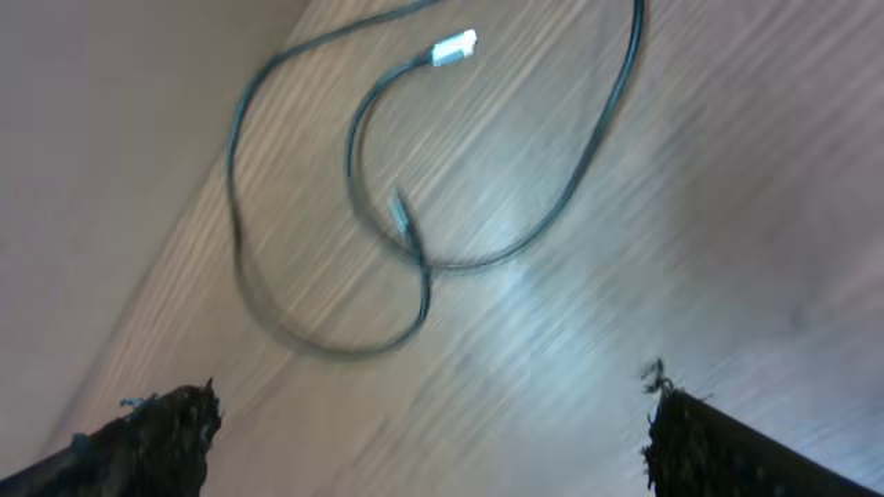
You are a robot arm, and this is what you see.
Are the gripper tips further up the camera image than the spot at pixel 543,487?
Yes.
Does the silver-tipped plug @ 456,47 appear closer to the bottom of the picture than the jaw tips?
No.
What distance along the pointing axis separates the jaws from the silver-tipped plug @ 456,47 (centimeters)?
25.0 cm.
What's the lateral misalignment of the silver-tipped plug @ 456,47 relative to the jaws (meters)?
0.010 m to the right.
